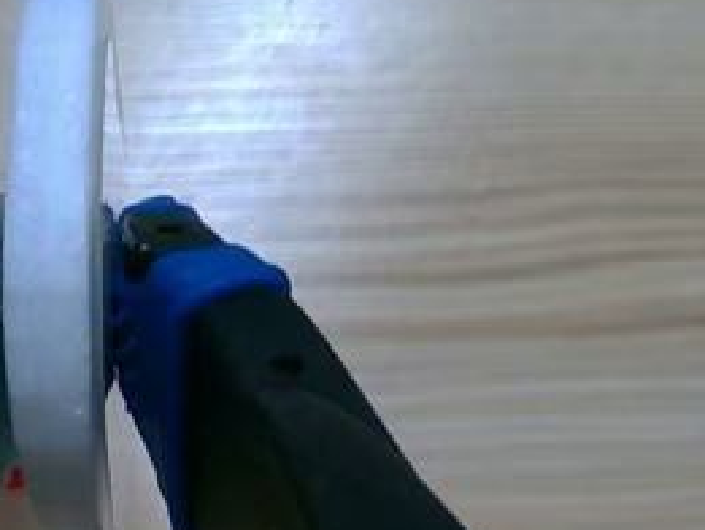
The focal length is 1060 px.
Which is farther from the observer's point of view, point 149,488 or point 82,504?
point 149,488

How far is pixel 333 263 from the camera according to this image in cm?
22.2

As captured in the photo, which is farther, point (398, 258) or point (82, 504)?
point (398, 258)

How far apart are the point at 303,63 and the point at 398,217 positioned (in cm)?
4.0

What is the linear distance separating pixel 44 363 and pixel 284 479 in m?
0.027

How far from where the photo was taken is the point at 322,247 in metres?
0.222

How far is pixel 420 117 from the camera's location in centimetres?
23.6

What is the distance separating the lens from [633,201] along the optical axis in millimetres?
242

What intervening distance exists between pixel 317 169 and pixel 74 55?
0.430ft

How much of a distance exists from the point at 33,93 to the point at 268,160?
0.425ft

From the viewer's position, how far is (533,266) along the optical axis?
0.232m

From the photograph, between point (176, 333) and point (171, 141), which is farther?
point (171, 141)

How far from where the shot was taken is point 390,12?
242mm

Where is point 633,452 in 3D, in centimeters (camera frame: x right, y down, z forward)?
(5.5, 3.7, 22.5)

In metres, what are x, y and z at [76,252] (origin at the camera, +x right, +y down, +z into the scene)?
(-0.025, -0.001, 0.092)

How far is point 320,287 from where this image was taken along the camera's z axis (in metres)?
0.220

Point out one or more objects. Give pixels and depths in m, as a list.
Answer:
- white disc (60, 109): 0.095 m

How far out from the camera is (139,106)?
22.1 centimetres
